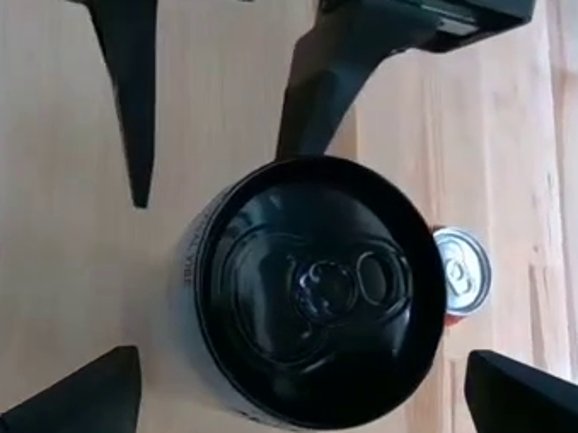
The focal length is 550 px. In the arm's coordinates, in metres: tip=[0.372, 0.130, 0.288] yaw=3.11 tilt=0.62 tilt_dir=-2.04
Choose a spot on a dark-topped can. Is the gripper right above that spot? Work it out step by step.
Dark-topped can: at (311, 309)
Spot straight below the gripper: (316, 369)
Offset right in the picture ≈ -0.001 m
Offset up in the picture ≈ 0.012 m
Picture right, in the arm's axes = (cos(yaw), sin(yaw)) = (cos(3.11), sin(3.11)) = (-1.000, 0.032)
Picture up, in the arm's axes = (-sin(yaw), cos(yaw)) = (-0.032, -1.000)
Move = offset right × picture right + offset up × picture up = -0.001 × (-1.000, 0.032) + 0.012 × (-0.032, -1.000) = (0.001, -0.012) m
Target = tip + move = (0.372, 0.130) + (0.001, -0.012) = (0.373, 0.118) m
Distance to move = √(0.001² + (-0.012)²) = 0.012 m
Lined up (within 0.02 m)? 0.012 < 0.02, so yes
